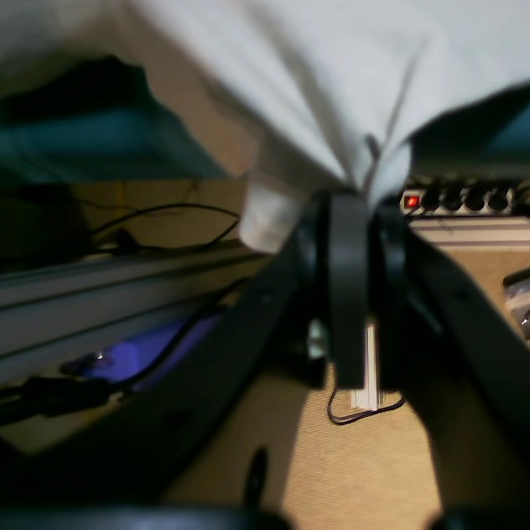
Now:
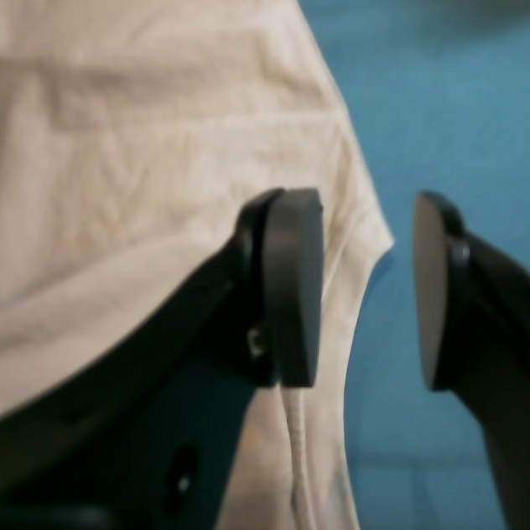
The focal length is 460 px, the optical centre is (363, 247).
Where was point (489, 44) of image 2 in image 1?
out of view
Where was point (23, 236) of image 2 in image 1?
out of view
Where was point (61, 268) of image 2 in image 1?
out of view
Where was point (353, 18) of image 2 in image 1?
out of view
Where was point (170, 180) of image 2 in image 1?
out of view
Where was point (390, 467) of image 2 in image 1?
out of view
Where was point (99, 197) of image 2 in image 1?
out of view
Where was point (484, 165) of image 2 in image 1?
out of view
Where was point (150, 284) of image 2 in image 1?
out of view
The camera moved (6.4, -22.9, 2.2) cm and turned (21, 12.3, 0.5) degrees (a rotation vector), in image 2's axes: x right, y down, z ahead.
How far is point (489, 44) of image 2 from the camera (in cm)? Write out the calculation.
Match in image 1: out of view, so can't triangulate
Estimated depth: about 23.3 cm
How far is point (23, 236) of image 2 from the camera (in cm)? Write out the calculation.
Match in image 1: out of view, so can't triangulate
Estimated depth: about 23.4 cm
